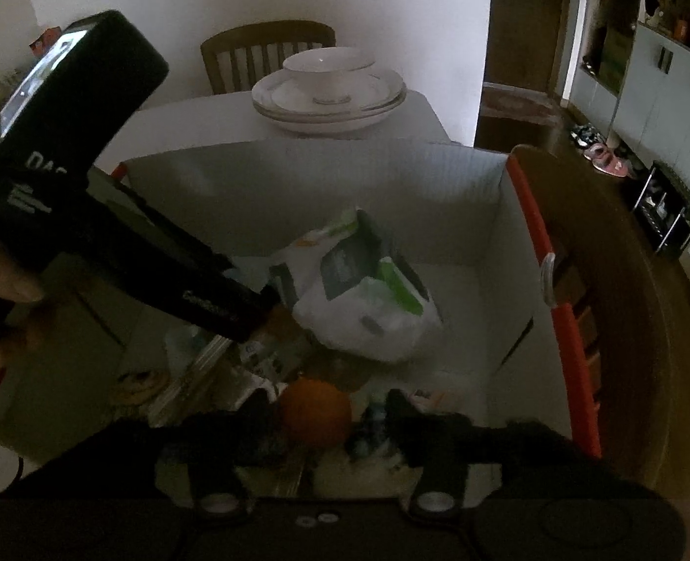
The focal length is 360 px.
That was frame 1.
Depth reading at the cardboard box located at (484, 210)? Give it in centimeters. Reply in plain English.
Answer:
The cardboard box located at (484, 210) is at a depth of 23.7 cm.
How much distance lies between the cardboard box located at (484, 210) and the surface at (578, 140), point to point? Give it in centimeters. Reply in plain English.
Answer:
The distance from the cardboard box located at (484, 210) to the surface at (578, 140) is 233.4 cm.
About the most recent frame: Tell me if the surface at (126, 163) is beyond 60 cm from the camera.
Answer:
No.
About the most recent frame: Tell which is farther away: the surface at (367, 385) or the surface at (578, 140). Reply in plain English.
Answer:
Ranking the surface at (367, 385) and the surface at (578, 140) by depth, the farther comes out as the surface at (578, 140).
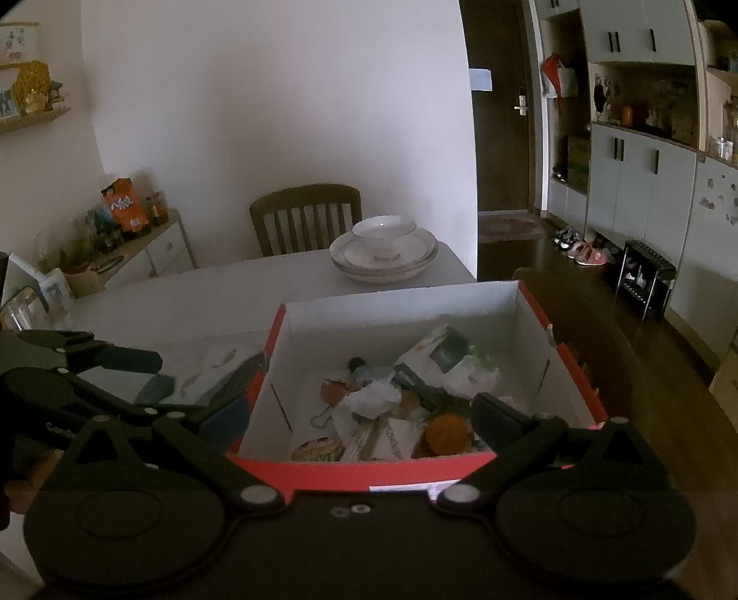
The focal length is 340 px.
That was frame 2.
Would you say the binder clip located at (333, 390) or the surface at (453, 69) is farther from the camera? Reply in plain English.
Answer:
Out of the binder clip located at (333, 390) and the surface at (453, 69), the one further from the camera is the surface at (453, 69).
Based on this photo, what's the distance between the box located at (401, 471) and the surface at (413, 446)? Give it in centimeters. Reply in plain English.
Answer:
A string stretched from the box located at (401, 471) to the surface at (413, 446) would measure 9.2 cm.
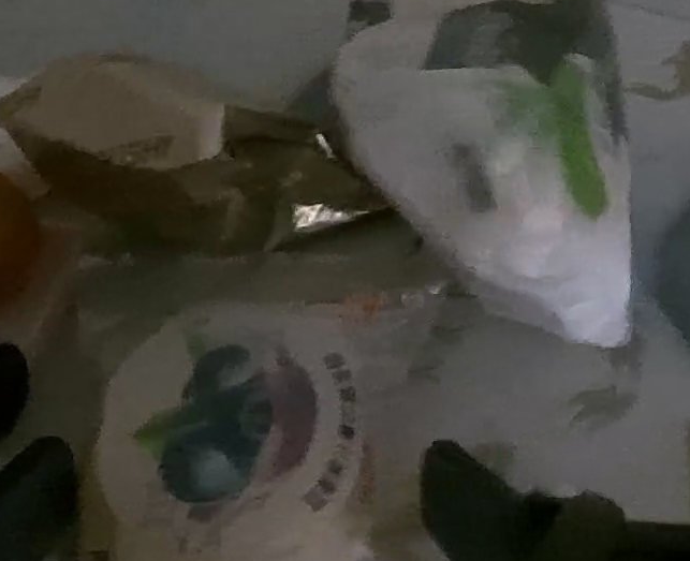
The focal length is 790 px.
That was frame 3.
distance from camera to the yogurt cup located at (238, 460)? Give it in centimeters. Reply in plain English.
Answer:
The z-distance from the camera to the yogurt cup located at (238, 460) is 12.4 cm.
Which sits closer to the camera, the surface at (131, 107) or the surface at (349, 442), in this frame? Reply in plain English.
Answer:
Of the surface at (131, 107) and the surface at (349, 442), the lower depth value goes to the surface at (349, 442).
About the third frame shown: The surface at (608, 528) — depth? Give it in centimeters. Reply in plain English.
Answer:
From the lens, the surface at (608, 528) is about 8.9 cm away.
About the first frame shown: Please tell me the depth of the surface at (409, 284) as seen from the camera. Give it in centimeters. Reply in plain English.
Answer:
Seen from the camera, the surface at (409, 284) lies at a depth of 18.6 cm.
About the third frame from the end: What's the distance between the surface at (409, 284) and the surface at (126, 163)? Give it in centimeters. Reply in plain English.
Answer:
The estimated distance from the surface at (126, 163) to the surface at (409, 284) is 22.6 cm.
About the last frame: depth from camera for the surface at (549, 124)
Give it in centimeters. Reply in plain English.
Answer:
The surface at (549, 124) appears at a camera distance of 16.6 cm.
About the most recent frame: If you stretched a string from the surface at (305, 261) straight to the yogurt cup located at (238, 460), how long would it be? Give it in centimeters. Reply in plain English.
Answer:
In the real scene, the surface at (305, 261) and the yogurt cup located at (238, 460) are separated by 9.9 cm, point to point.
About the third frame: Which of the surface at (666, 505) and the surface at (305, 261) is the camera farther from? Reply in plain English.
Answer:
Of the surface at (666, 505) and the surface at (305, 261), the one with the larger depth is the surface at (305, 261).
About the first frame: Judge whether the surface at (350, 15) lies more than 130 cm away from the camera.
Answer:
No.
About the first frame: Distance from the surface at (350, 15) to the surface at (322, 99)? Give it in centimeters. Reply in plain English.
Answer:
The estimated distance from the surface at (350, 15) to the surface at (322, 99) is 81.7 cm.
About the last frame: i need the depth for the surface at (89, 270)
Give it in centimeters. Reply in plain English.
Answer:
Relative to the camera, the surface at (89, 270) sits at a depth of 21.2 cm.
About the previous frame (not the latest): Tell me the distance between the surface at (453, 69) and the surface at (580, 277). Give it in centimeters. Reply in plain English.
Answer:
The surface at (580, 277) lies at a distance from the surface at (453, 69) of about 158.3 cm.
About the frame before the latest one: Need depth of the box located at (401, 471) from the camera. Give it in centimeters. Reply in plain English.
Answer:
Looking through the camera, the box located at (401, 471) is about 19.4 cm away.
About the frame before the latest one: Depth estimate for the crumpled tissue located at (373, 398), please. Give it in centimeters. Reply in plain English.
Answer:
From the lens, the crumpled tissue located at (373, 398) is about 33.6 cm away.
